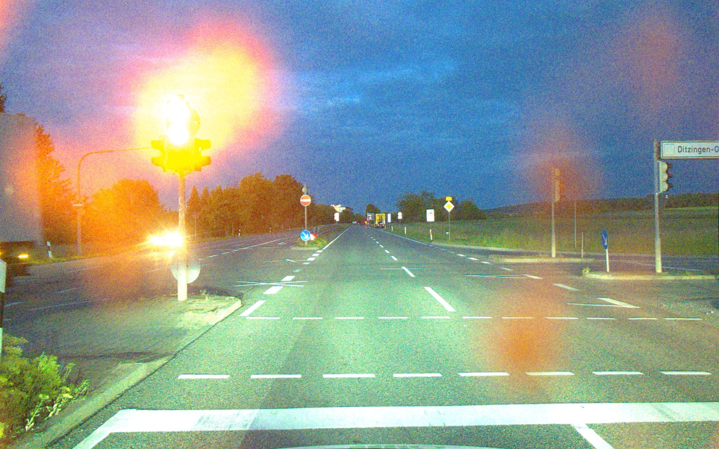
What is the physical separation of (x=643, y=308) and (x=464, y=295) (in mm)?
3476

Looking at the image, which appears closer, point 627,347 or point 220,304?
point 627,347

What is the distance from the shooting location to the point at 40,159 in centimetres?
1416

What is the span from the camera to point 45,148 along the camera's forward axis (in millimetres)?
14269

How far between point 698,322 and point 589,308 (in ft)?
6.22

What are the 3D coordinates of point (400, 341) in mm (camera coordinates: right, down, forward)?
(459, 1499, 7905)

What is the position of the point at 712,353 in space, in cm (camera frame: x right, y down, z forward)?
(418, 153, 728)

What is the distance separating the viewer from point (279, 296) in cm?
1261

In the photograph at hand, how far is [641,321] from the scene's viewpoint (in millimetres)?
9791

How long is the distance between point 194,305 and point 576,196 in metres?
27.4

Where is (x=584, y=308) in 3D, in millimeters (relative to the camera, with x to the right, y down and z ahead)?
(4057, 1541, 11188)

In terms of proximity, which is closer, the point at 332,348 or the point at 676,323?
the point at 332,348

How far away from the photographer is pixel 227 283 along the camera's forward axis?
51.1 ft

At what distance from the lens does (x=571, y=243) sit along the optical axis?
110ft

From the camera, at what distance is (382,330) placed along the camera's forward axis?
8639mm

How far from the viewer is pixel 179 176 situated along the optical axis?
10516 mm

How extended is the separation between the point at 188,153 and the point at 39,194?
591 centimetres

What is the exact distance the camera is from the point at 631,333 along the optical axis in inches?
339

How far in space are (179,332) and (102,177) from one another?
29.9 meters

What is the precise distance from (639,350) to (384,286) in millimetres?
8006

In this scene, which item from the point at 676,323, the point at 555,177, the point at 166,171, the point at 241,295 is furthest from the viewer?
the point at 555,177

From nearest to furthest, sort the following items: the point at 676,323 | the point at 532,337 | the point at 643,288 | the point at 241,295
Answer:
the point at 532,337, the point at 676,323, the point at 241,295, the point at 643,288
